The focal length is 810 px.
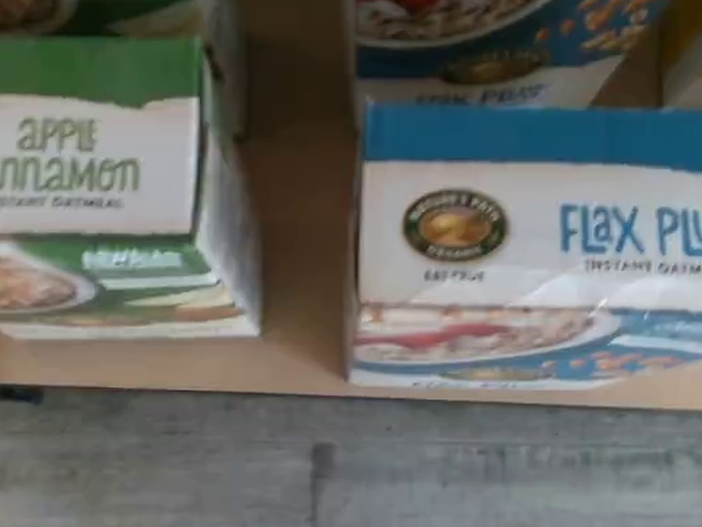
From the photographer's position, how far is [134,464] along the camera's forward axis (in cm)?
49.3

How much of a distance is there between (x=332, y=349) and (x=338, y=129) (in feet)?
0.393

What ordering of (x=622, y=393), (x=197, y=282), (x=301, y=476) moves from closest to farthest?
1. (x=197, y=282)
2. (x=622, y=393)
3. (x=301, y=476)

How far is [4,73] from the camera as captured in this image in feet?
0.790

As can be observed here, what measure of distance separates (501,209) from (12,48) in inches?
5.97

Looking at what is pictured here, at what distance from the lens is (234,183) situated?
29.8 cm

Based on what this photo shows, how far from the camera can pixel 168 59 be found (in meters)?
0.243

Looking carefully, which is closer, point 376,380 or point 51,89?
point 51,89

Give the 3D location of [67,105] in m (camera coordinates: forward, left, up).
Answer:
(0.239, 0.083, 0.046)

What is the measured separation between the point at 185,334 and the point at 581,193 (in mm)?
228

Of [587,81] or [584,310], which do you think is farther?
[587,81]

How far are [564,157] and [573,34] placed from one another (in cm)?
13.6

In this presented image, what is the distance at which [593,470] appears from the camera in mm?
493

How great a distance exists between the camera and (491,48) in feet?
1.157

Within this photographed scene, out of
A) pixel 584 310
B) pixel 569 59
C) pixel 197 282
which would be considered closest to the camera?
pixel 584 310

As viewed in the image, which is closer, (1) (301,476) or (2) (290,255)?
(2) (290,255)

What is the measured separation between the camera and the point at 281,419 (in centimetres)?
49.8

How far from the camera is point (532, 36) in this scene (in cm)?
34.6

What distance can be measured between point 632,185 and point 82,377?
0.304 m

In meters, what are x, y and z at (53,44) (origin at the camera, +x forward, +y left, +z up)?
(0.244, 0.089, 0.065)

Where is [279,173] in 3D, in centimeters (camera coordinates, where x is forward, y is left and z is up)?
(44.0, 3.9, 4.9)

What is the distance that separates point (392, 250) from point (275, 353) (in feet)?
0.687

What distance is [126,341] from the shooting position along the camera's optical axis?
1.388 feet
